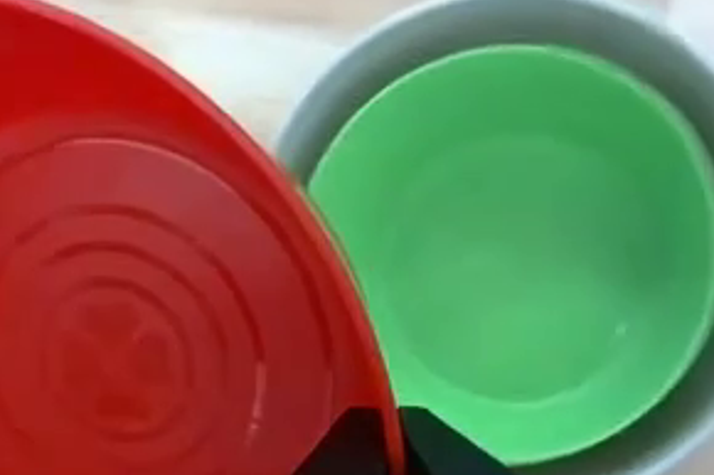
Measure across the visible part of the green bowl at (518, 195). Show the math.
True size: about 11.7 cm
Edges: (457, 54), (619, 429)
Size in pixels = sqrt((619 - 457)^2 + (429 - 54)^2) = 408 px
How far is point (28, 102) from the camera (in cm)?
12.8
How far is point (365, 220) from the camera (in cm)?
27.0
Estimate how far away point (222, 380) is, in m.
0.14
